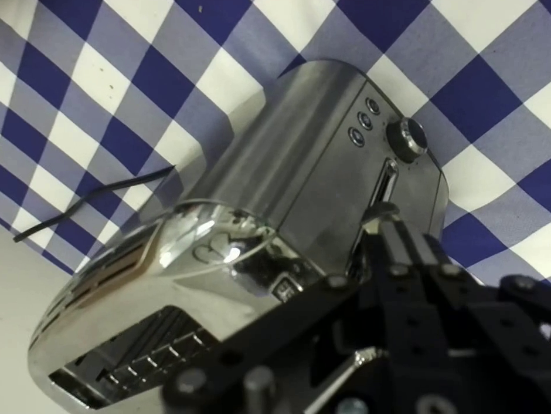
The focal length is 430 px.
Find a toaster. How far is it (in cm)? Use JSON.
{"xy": [242, 231], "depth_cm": 17.3}
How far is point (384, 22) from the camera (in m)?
0.279
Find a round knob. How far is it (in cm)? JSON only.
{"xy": [407, 137], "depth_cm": 26.3}
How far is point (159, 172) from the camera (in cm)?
40.5
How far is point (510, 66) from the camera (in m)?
0.271
